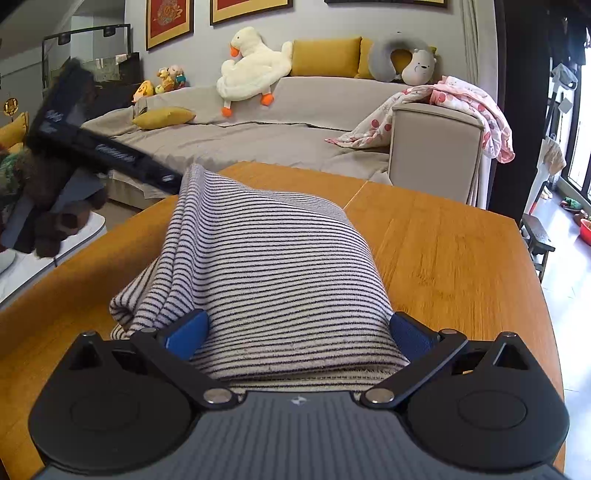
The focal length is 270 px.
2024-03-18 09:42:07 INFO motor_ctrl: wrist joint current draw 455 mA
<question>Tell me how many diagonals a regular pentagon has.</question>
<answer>A regular pentagon has five diagonals.</answer>
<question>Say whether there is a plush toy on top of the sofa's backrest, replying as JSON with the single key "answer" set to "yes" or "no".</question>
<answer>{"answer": "yes"}</answer>
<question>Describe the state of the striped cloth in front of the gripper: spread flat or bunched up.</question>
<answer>Bunched up</answer>
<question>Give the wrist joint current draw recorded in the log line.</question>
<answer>455 mA</answer>
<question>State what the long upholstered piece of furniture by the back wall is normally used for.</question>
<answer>It is normally used for sitting or lounging on.</answer>
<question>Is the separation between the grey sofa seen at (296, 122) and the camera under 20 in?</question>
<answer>no</answer>
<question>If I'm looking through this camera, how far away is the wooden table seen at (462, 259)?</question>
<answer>Maybe 10.6 in.</answer>
